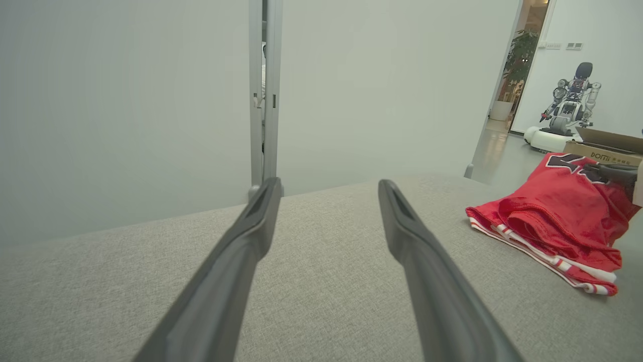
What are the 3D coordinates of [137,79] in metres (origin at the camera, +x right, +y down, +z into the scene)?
(-0.386, -0.196, 0.506)

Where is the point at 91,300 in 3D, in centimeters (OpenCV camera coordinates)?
(-18.9, 10.6, 19.3)

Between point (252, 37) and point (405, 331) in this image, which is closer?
point (405, 331)

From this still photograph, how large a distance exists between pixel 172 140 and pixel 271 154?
251 mm

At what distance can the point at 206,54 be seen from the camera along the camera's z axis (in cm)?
55.2

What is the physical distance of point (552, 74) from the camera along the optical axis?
310.3 centimetres

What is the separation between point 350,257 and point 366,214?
106 mm

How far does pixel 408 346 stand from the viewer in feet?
0.60

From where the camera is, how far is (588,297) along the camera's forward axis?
25.4 cm

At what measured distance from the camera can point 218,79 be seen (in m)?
0.58

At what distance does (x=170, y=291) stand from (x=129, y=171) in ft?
1.58

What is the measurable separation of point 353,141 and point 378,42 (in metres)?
0.31

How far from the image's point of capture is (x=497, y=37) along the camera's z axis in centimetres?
96.2

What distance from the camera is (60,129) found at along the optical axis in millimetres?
472

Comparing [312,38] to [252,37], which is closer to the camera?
[252,37]

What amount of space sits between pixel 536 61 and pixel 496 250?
14.247 feet

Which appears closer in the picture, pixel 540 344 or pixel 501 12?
pixel 540 344

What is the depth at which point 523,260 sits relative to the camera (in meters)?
0.30

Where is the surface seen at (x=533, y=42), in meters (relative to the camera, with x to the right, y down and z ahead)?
(2.945, -1.796, 3.259)

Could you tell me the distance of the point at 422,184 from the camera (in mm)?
521

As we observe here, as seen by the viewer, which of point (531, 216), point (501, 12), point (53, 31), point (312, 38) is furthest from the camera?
point (501, 12)

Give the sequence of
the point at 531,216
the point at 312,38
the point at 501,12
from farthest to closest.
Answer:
the point at 501,12 → the point at 312,38 → the point at 531,216

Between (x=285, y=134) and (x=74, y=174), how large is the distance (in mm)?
489
